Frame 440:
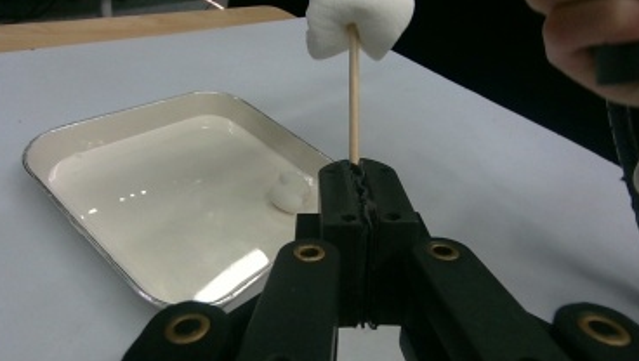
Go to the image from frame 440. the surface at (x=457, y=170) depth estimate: 33.6cm
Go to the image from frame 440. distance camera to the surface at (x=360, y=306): 8.3cm
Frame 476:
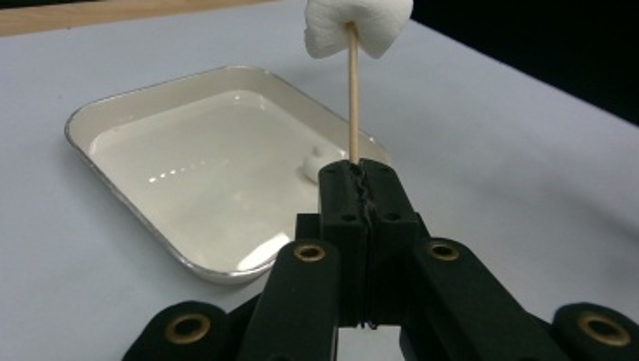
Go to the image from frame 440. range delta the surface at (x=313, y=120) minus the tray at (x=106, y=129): 9.8cm
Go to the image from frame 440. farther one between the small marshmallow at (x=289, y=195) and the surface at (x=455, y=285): the small marshmallow at (x=289, y=195)
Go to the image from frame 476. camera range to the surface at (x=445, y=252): 7.4cm
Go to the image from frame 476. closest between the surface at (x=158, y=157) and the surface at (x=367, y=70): the surface at (x=158, y=157)
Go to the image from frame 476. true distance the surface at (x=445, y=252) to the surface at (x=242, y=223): 14.4cm
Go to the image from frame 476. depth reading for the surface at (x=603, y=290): 22.7cm
